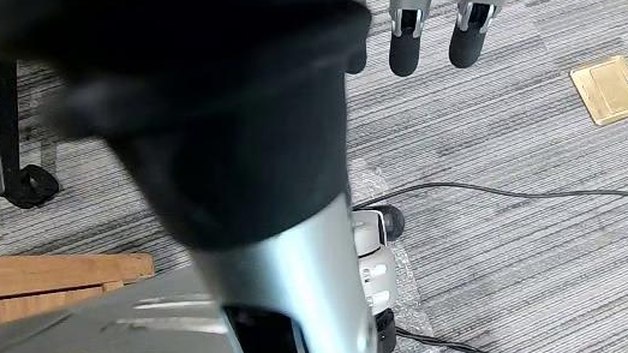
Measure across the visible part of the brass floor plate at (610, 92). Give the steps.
True span ≈ 12.1 cm
Edges: (600, 63), (621, 119)
Apparent span = √((621 - 600)² + (119 - 63)²) = 60 px
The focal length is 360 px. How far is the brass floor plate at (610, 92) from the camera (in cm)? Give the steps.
Distance from the camera = focal length · true span / apparent span = 360 · 12.1 / 60 = 72.6 cm
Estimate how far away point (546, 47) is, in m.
0.74
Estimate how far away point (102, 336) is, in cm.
14.8
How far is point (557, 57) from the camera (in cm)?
74.0
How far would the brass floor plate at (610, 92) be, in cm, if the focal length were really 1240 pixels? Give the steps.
Distance from the camera = focal length · true span / apparent span = 1240 · 12.1 / 60 = 250.1 cm
